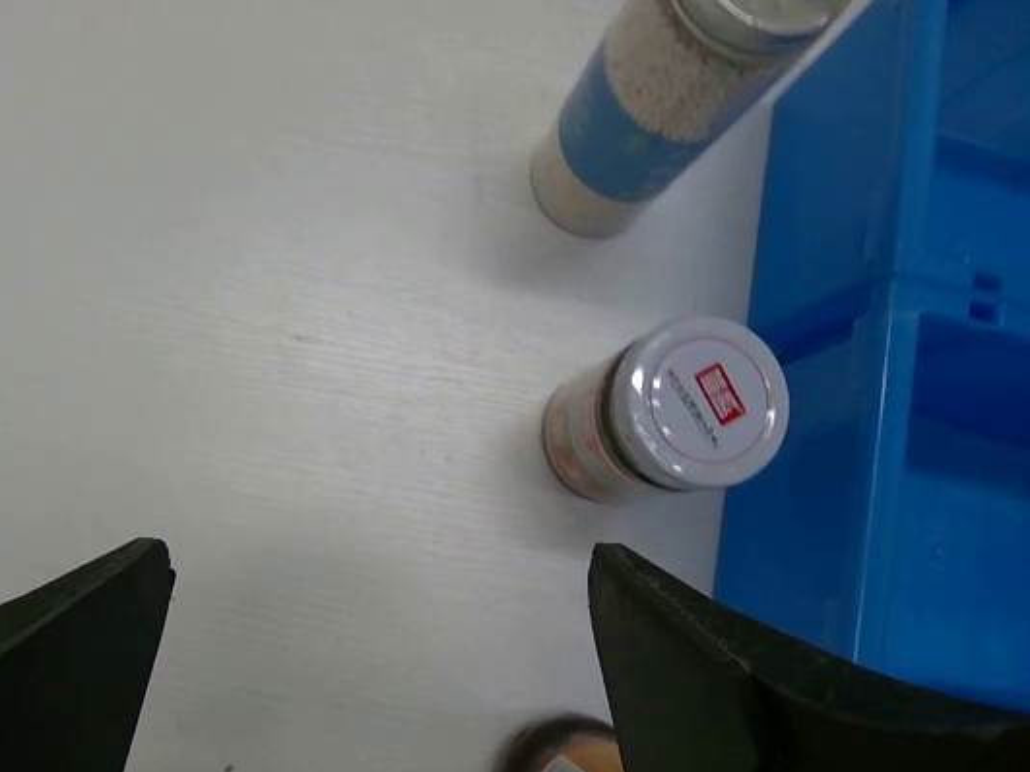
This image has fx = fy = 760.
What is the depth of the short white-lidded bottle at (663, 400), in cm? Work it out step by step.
Actual size ≈ 5.5 cm
Opposite edges: (656, 331), (673, 489)
Size in pixels = sqrt((673 - 656)^2 + (489 - 331)^2) = 159 px
Distance from the camera = focal length * actual size / size in pixels = 760 * 5.5 / 159 = 26.3 cm
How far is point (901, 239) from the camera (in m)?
0.260
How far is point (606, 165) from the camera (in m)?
0.305
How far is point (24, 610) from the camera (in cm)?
10.4
